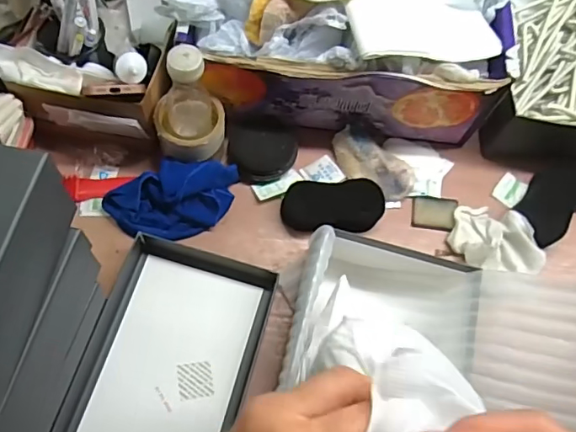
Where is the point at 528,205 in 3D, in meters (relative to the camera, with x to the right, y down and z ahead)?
(0.315, -0.014, 0.715)

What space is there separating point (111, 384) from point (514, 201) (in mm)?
566

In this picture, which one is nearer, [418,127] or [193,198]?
[193,198]

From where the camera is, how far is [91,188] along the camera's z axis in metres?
0.689

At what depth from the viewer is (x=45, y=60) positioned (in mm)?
629

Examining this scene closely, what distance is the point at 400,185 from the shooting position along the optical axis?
70.2cm

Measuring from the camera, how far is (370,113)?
0.691 m

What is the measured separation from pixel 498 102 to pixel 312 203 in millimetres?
261

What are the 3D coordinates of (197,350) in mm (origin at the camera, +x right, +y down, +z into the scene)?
(-108, 160, 607)

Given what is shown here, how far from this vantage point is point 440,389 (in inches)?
9.83

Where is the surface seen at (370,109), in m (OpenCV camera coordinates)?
(0.107, -0.139, 0.689)

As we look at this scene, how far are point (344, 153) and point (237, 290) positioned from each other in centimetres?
24.0

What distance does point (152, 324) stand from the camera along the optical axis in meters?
0.614

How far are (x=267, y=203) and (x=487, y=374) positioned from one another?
0.322 meters

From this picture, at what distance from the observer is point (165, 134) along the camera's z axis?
63.1 cm

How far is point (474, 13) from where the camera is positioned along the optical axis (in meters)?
0.665

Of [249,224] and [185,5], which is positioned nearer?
[185,5]

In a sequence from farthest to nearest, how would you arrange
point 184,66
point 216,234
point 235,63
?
point 216,234 > point 235,63 > point 184,66

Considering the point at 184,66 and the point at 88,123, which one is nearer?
the point at 184,66

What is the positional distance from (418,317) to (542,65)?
0.404 meters

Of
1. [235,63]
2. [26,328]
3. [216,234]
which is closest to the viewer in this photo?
[26,328]

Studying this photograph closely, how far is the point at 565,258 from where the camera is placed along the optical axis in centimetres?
69.3

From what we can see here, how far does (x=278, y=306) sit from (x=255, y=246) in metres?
0.086
